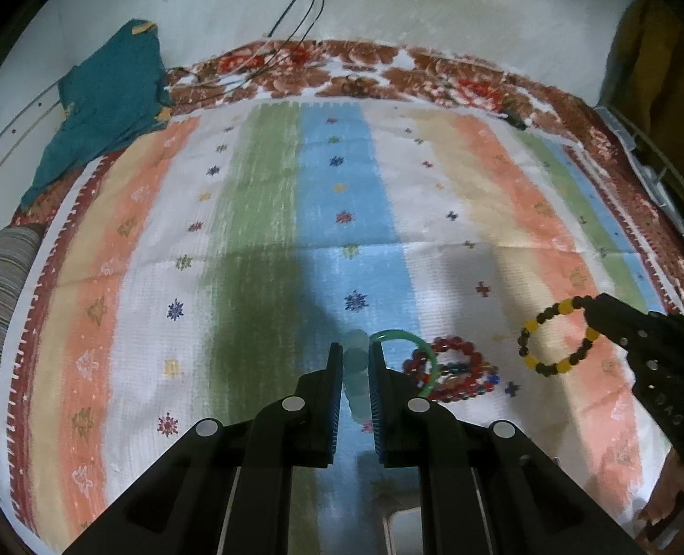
Measured from the camera, the closer of point column 474, row 407 and point column 183, row 259 is point column 474, row 407.
From point column 325, row 329 to point column 129, row 159 it is 51.6 cm.
The photo places point column 500, row 185 at a depth of 39.3 cm.
The depth gap between point column 564, row 350 and the farther point column 129, row 159 is 15.0 cm.
In this photo, of point column 325, row 329 and point column 458, row 231, the one closer to the camera is point column 325, row 329.
The real-world distance between point column 183, row 259 and point column 458, row 231 is approximately 33.1 cm.
